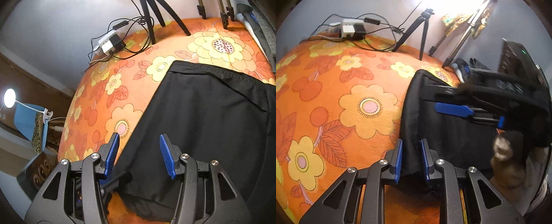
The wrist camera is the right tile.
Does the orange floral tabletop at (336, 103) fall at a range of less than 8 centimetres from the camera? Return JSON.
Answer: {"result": false}
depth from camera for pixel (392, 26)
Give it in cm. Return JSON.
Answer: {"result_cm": 30.5}
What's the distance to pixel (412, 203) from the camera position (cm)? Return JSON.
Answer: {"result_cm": 10.0}
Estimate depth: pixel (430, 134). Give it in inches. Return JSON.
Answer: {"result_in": 6.2}
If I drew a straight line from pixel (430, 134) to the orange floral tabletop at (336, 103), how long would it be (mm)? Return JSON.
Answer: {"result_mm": 157}
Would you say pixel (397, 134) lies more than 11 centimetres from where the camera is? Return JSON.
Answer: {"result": true}
